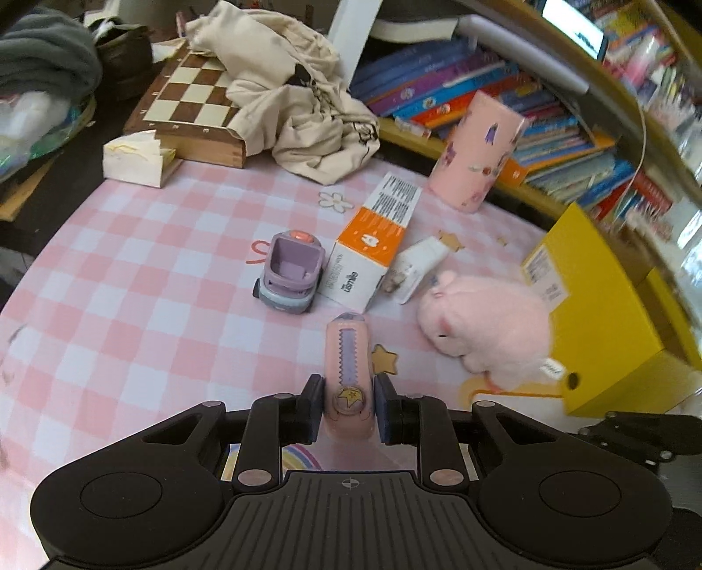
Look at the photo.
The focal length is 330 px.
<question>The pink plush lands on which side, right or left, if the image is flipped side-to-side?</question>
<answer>left</answer>
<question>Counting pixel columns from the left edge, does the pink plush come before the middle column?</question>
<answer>no</answer>
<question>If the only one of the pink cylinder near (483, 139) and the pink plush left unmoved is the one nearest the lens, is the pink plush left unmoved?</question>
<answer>yes</answer>
